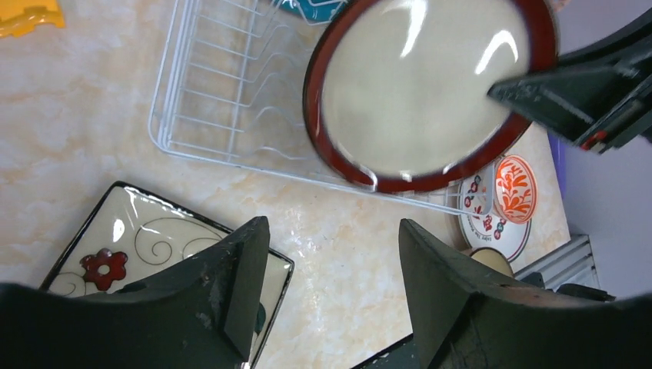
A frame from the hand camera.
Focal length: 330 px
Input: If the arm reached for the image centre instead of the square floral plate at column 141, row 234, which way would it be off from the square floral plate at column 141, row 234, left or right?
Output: right
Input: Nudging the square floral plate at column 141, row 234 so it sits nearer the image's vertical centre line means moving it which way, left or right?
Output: right
